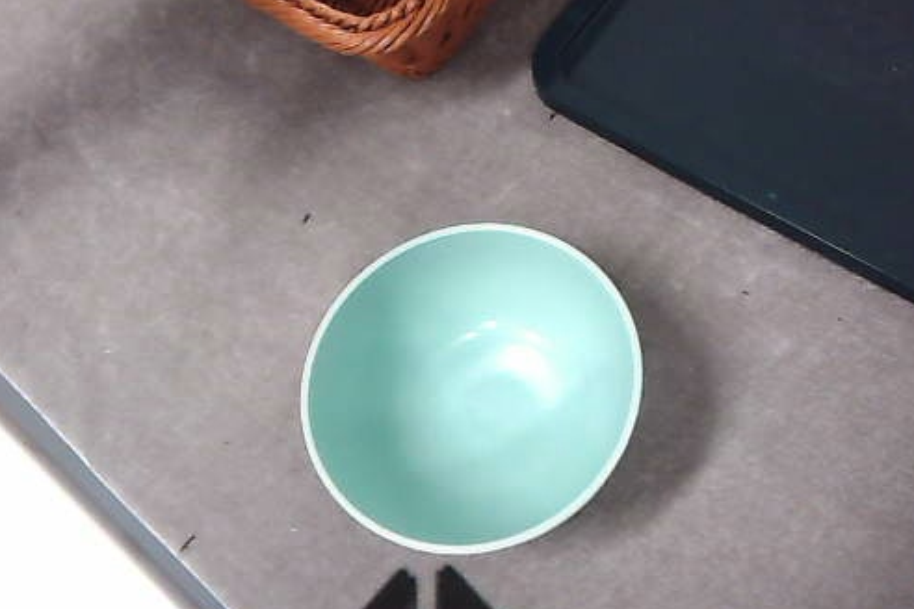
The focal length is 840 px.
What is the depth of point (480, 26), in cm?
40.4
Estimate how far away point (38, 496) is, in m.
0.392
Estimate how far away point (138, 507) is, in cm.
37.3
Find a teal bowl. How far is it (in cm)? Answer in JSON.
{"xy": [472, 385], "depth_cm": 34.4}
